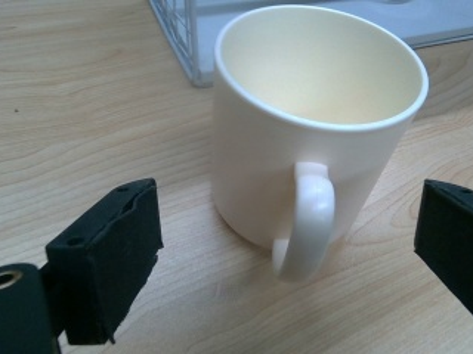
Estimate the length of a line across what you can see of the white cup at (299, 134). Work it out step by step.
Physical span ≈ 7.2 cm
Edges: (215, 86), (376, 179)
Apparent span = sqrt((376 - 215)^2 + (179 - 86)^2) = 186 px
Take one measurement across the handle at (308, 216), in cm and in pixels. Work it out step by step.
Physical span ≈ 4.0 cm
Edges: (291, 280), (322, 165)
Apparent span = sqrt((322 - 291)^2 + (280 - 165)^2) = 119 px
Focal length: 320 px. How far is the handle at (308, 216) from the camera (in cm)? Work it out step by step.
Distance from the camera = focal length * physical span / apparent span = 320 * 4.0 / 119 = 10.8 cm
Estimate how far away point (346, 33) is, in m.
0.151
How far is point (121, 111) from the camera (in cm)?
22.2
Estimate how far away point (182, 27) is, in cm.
26.9
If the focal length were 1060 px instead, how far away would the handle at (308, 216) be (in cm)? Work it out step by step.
Distance from the camera = focal length * physical span / apparent span = 1060 * 4.0 / 119 = 35.6 cm
